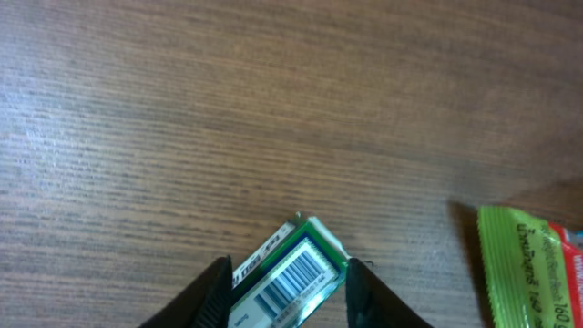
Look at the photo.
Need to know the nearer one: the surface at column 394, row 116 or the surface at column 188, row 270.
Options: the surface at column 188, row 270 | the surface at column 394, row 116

the surface at column 188, row 270

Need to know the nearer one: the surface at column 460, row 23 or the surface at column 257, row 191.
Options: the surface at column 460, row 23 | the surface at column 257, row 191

the surface at column 257, row 191

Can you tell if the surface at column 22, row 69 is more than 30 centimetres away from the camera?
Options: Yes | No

No

